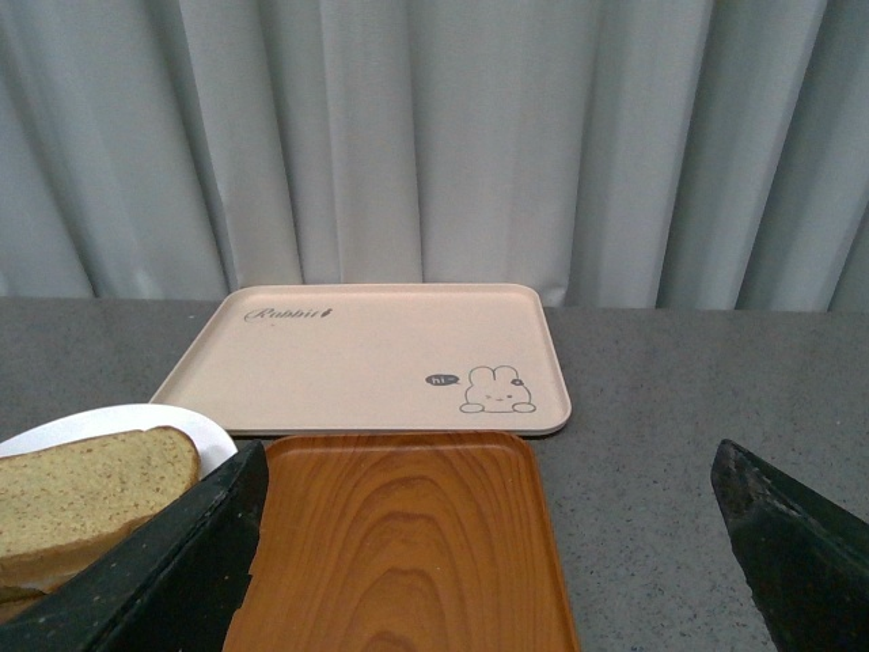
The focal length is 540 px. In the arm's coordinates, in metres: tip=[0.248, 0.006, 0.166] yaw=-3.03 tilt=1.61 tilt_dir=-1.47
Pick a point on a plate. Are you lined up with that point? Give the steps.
Plate: pixel (122, 419)
Spot straight below the gripper: below the image
Gap right in the image: about -0.270 m
Gap up in the image: about 0.277 m
Image right, in the arm's axes = (cos(yaw), sin(yaw)) = (cos(-3.03), sin(-3.03)) = (-0.994, -0.111)
Image up, in the arm's axes = (-sin(yaw), cos(yaw)) = (0.111, -0.994)
Move = gap right * image right + gap up * image up = -0.270 * (-0.994, -0.111) + 0.277 * (0.111, -0.994) = (0.299, -0.245) m
New position = tip + move = (0.248, 0.006) + (0.299, -0.245) = (0.547, -0.239) m
Length of the move = sqrt(0.299^2 + (-0.245)^2) = 0.387 m
Lined up (within 0.02 m)? 0.387 >= 0.02, so no
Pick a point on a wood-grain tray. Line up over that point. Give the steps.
Wood-grain tray: pixel (393, 542)
Spot straight below the gripper: below the image
Gap right in the image: about -0.044 m
Gap up in the image: about 0.180 m
Image right, in the arm's axes = (cos(yaw), sin(yaw)) = (cos(-3.03), sin(-3.03)) = (-0.994, -0.111)
Image up, in the arm's axes = (-sin(yaw), cos(yaw)) = (0.111, -0.994)
Move = gap right * image right + gap up * image up = -0.044 * (-0.994, -0.111) + 0.180 * (0.111, -0.994) = (0.064, -0.174) m
New position = tip + move = (0.248, 0.006) + (0.064, -0.174) = (0.312, -0.168) m
Length of the move = sqrt(0.064^2 + (-0.174)^2) = 0.185 m
Lined up before moving (within 0.02 m)? 0.185 >= 0.02, so no
